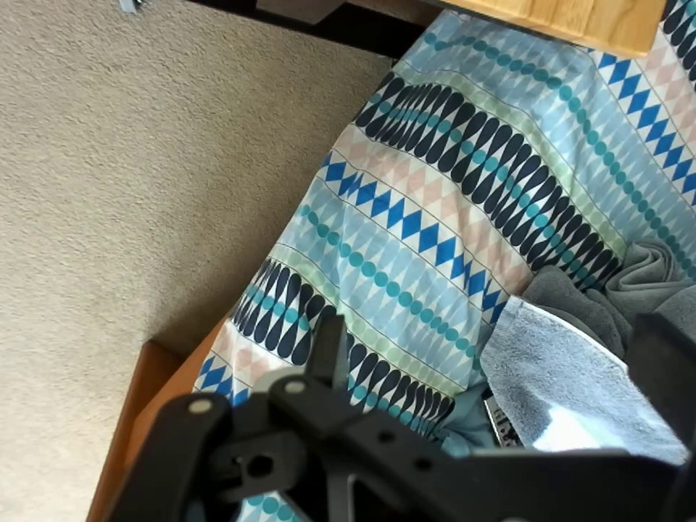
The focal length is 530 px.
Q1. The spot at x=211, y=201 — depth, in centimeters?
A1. Around 113 cm.

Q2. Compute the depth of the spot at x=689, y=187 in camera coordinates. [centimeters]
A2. The spot at x=689, y=187 sits about 69 cm away.

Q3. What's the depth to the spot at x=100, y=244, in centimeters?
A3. Approximately 111 cm.

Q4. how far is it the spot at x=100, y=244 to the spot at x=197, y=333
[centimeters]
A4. Around 27 cm.

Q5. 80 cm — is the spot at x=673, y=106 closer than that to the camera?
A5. Yes

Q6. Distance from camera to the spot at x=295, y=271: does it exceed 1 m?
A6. No

